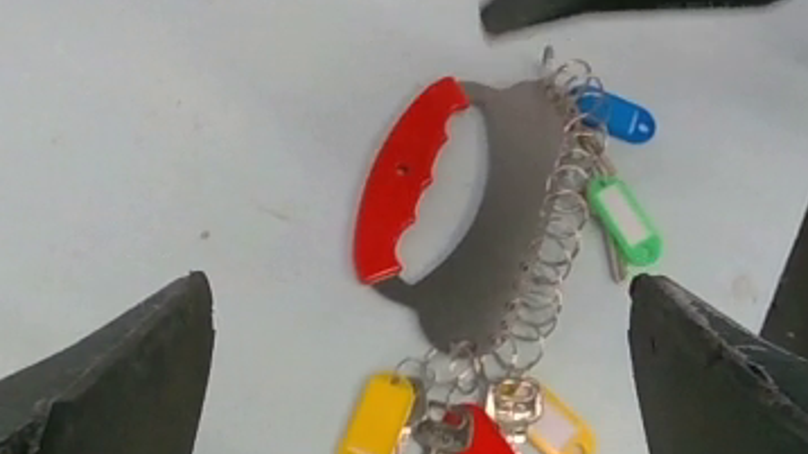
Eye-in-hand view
If someone at the camera is told to take the leftmost of the two, which do they pick, the silver key located at (443, 439) or the blue-tagged key located at (608, 111)? Answer: The silver key.
If the red curved handle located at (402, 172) drifted to the left in the image and the blue-tagged key located at (608, 111) didn't move, would the two get closer horizontally? Answer: No.
